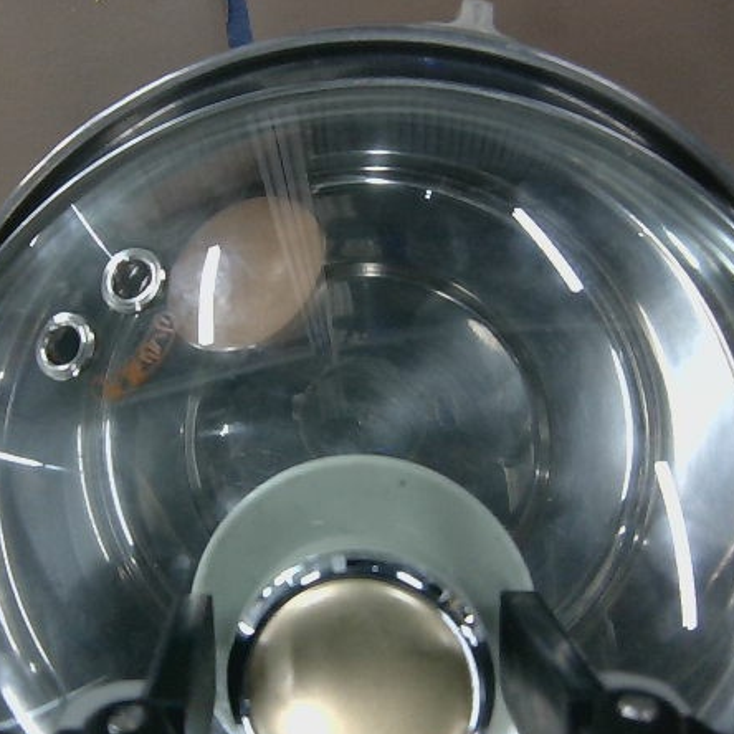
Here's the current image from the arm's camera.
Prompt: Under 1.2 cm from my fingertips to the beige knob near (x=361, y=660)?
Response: No.

